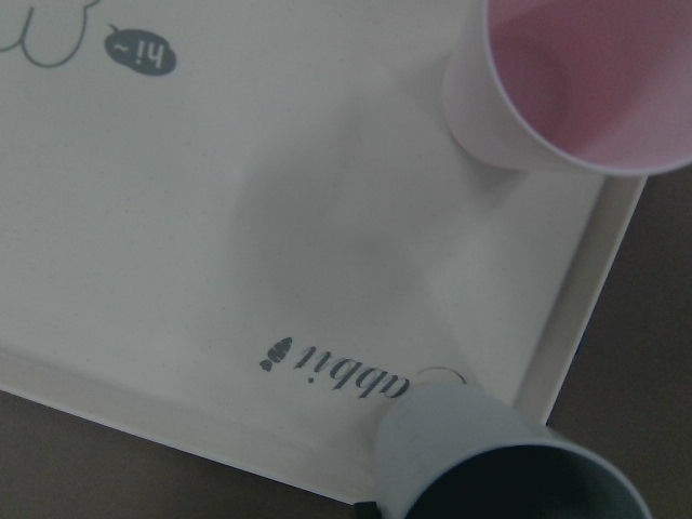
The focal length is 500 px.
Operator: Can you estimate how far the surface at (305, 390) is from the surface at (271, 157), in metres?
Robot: 0.10
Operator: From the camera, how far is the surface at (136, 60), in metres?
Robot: 0.20
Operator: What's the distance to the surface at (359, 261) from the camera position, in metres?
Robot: 0.21
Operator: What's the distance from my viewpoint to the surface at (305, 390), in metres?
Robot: 0.21
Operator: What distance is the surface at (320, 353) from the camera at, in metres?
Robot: 0.21
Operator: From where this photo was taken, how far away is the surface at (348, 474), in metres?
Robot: 0.21
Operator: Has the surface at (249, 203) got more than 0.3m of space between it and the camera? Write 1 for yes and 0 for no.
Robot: 0
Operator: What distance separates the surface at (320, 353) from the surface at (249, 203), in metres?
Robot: 0.07
